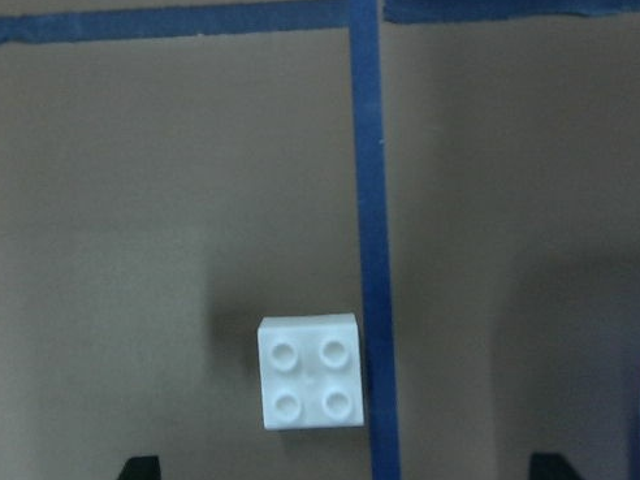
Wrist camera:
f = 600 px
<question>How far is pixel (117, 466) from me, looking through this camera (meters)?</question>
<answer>About 0.183 meters from the camera.</answer>
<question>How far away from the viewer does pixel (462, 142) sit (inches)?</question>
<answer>Roughly 7.0 inches from the viewpoint.</answer>
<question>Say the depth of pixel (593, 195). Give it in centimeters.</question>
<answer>The depth is 17.9 centimeters.</answer>
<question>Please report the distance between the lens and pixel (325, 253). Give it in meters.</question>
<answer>Maybe 0.179 meters.</answer>
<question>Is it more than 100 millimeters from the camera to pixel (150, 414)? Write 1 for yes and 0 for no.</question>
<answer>1</answer>
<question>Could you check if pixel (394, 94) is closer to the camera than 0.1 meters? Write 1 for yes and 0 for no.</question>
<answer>0</answer>
